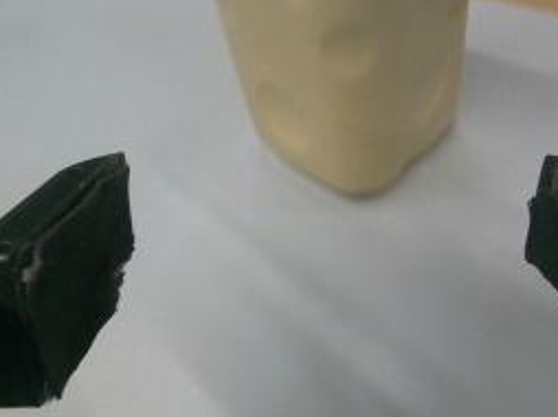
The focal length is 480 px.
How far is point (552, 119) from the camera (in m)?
0.23
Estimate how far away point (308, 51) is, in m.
0.16
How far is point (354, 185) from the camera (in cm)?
20.9
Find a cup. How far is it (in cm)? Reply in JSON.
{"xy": [343, 34], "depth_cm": 15.4}
